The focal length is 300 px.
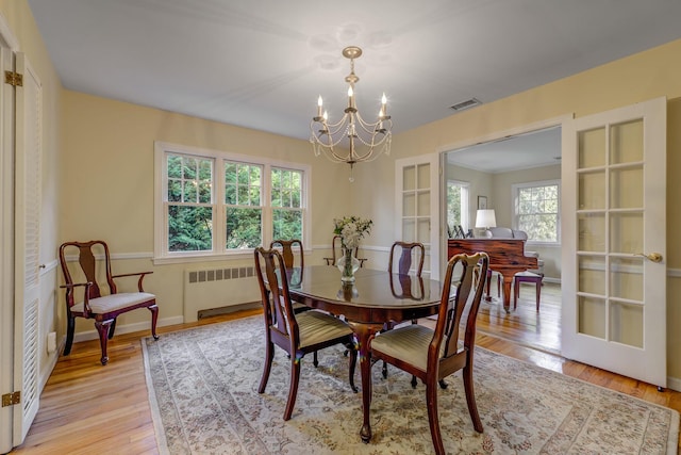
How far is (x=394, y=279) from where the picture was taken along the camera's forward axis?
8.05 feet

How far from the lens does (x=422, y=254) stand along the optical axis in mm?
2836

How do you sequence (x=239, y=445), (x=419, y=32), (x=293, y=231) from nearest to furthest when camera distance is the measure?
(x=239, y=445) < (x=419, y=32) < (x=293, y=231)

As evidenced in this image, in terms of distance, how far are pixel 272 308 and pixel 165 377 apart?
101cm

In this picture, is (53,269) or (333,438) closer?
(333,438)

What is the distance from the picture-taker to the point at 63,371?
7.84 feet

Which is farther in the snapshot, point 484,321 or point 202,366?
point 484,321

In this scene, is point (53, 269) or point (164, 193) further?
point (164, 193)

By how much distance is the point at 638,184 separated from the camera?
7.57 feet

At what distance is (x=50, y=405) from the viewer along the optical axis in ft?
6.38

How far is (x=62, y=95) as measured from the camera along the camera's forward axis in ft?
9.52

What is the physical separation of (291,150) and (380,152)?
1.35m

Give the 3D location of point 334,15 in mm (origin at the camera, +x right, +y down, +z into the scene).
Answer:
(-37, -1328, 1894)

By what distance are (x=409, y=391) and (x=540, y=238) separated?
575 centimetres

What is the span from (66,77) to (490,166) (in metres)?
6.87

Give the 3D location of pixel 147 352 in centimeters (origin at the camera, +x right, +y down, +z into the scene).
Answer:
(-176, 113, 275)

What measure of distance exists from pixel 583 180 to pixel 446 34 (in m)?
1.73

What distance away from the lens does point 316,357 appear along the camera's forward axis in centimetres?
254

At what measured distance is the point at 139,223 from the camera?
11.1 ft

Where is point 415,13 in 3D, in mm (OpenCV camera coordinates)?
(465, -1326, 1872)

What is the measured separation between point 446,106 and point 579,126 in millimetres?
1256

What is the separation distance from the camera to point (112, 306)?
2.61 metres

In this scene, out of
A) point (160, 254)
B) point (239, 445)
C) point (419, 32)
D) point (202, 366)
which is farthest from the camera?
point (160, 254)
